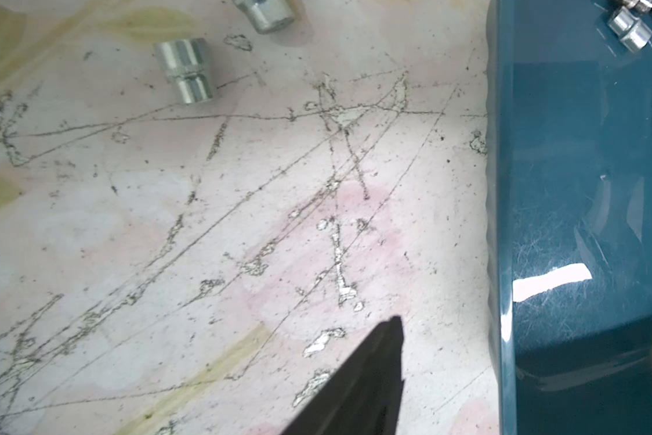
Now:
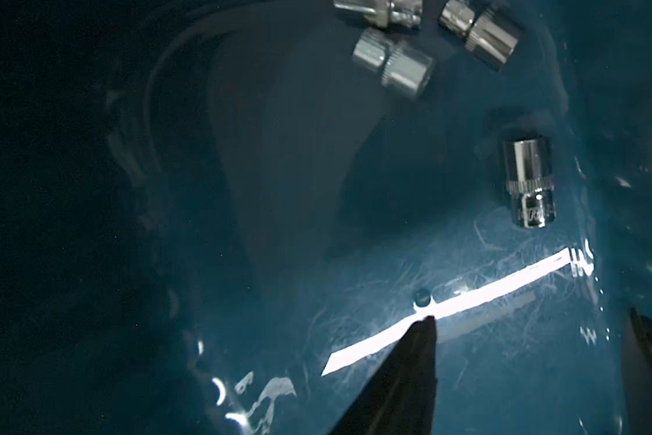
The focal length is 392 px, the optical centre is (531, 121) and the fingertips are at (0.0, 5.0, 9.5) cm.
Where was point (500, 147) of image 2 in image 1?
out of view
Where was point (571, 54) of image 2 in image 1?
out of view
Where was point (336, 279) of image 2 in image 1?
[566, 146]
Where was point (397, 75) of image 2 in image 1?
[634, 37]
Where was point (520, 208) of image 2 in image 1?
out of view
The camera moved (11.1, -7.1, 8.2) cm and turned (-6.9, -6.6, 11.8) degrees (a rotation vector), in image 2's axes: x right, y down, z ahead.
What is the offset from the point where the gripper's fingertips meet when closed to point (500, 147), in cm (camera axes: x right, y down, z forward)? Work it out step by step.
Same point in image 1: out of view, so can't triangulate
Depth by eye: about 14.5 cm
Right of the camera = (x - centre x) * depth / focal length = (500 - 531) * 14.5 / 392 = -1.1 cm
Down from the camera = (y - centre y) * depth / focal length = (147 - 121) * 14.5 / 392 = 1.0 cm
Offset = (right, down, depth) - fingertips = (-1.1, 1.0, 14.5) - (0.0, 5.0, 9.5) = (-1.1, -4.0, 5.0) cm
Between the fingers? no
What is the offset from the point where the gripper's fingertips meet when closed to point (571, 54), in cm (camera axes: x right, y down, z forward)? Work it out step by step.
Same point in image 1: out of view, so can't triangulate
Depth by eye: about 14.2 cm
Right of the camera = (x - centre x) * depth / focal length = (571 - 531) * 14.2 / 392 = 1.4 cm
Down from the camera = (y - centre y) * depth / focal length = (54 - 121) * 14.2 / 392 = -2.4 cm
Offset = (right, down, depth) - fingertips = (1.4, -2.4, 14.2) - (0.0, 5.0, 9.5) = (1.4, -7.4, 4.7) cm
Between the fingers? no
